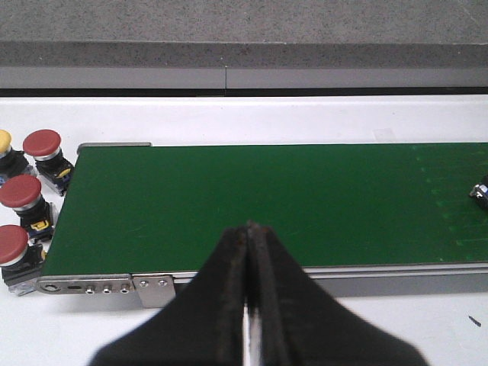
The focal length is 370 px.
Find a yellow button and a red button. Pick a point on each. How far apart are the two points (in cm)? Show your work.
Yellow button: pixel (5, 139), depth ≈ 40.4 cm
Red button: pixel (41, 142), depth ≈ 40.2 cm
Gap in the image plane ≈ 3.9 cm
Depth gap = 40.4 - 40.2 = 0.2 cm
Total distance = √(gap in the image plane² + depth gap²) = √(3.9² + 0.2²) = 3.9 cm
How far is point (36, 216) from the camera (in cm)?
38.0
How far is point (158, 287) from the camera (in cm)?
33.2
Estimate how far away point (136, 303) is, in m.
0.373
